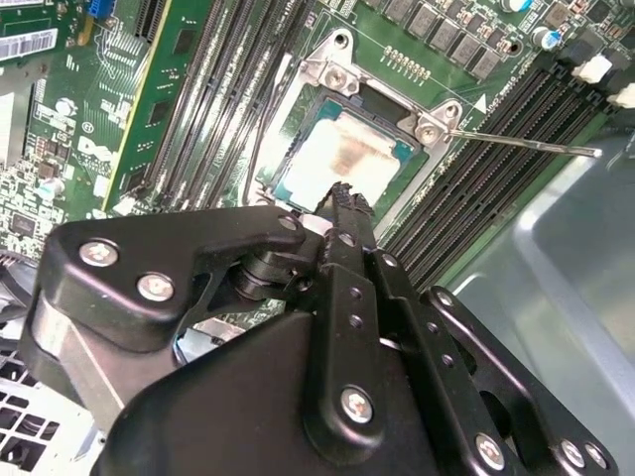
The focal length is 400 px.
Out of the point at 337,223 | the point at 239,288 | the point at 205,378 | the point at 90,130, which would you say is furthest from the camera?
the point at 90,130

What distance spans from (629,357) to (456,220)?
0.092 m

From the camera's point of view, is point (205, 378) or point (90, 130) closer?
point (205, 378)

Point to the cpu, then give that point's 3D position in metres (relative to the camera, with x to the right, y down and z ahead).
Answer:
(342, 158), at (0.012, -0.035, 0.176)

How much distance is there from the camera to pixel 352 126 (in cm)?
16.9

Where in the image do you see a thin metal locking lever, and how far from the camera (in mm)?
[525,145], 129 mm

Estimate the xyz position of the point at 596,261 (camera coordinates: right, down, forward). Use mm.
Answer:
(111, 10, 154)

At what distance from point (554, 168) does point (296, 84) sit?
126 millimetres

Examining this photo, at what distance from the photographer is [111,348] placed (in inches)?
2.55

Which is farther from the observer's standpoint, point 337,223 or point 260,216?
point 337,223

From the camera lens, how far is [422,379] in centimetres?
8.1

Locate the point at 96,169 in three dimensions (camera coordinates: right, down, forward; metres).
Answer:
(-0.107, -0.033, 0.190)

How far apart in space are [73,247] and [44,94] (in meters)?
0.145

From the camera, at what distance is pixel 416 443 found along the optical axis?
6.9cm

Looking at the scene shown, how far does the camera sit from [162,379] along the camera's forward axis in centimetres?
6.0

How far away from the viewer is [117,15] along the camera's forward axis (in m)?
0.153

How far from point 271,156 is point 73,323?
130 millimetres

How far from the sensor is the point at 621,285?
0.141 m

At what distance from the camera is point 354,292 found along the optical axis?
93mm
